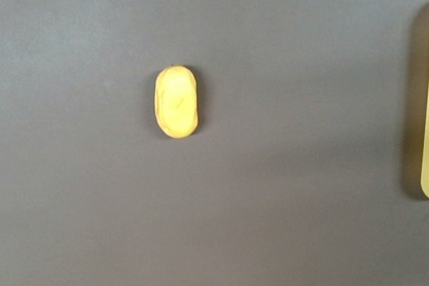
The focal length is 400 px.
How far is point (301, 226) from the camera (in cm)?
58.9
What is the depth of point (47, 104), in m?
0.566
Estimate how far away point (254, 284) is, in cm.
62.9
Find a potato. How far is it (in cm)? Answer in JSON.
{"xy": [177, 102], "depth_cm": 49.8}
